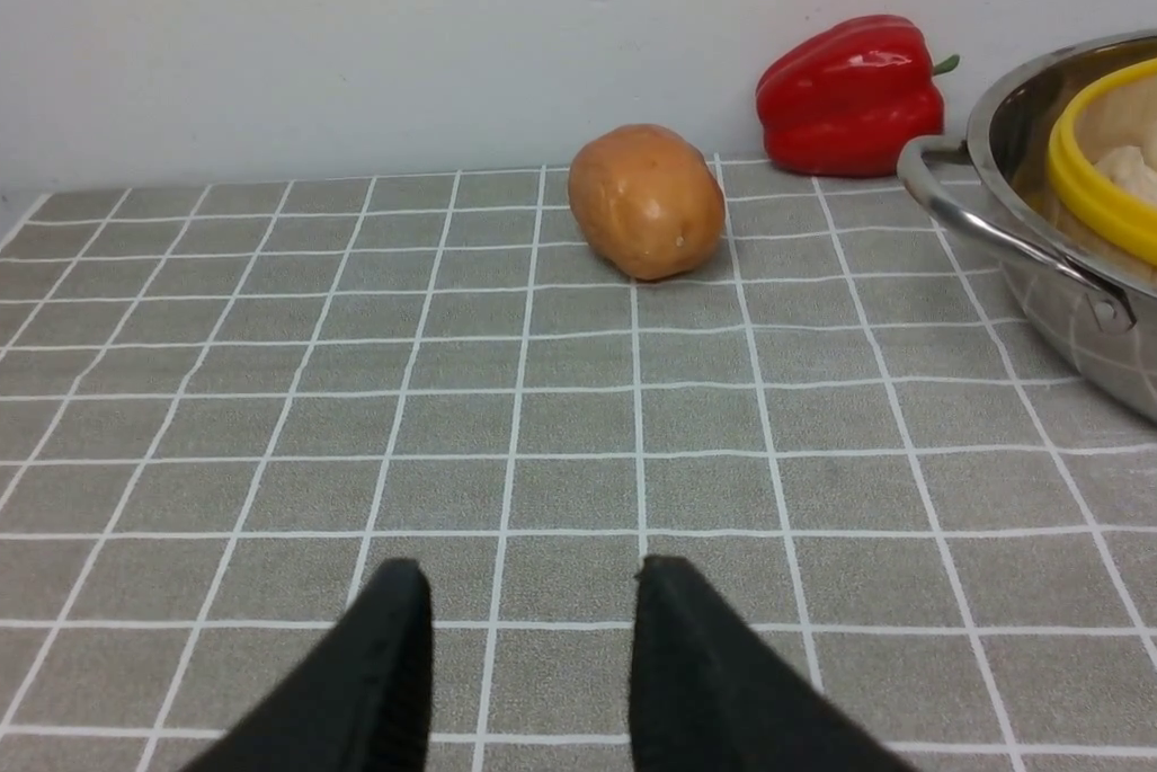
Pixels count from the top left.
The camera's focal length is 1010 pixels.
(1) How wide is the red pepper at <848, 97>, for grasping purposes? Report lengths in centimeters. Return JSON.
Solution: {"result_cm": 8.7}
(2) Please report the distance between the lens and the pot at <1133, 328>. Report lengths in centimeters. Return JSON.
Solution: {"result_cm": 32.0}
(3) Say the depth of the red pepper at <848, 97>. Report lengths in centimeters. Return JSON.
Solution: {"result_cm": 49.2}
